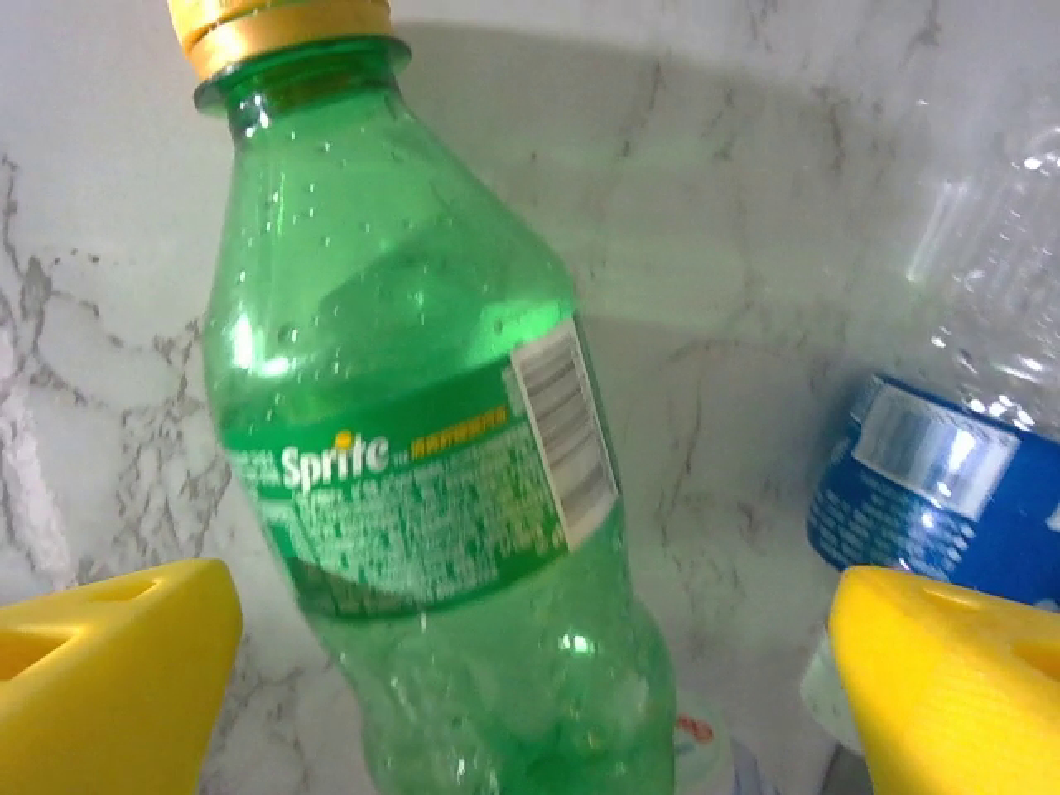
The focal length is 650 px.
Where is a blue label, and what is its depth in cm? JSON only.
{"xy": [944, 492], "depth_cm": 13.2}
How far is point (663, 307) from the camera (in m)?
0.150
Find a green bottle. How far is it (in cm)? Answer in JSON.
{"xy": [409, 423], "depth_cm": 8.1}
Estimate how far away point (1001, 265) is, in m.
0.135
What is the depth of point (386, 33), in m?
0.091
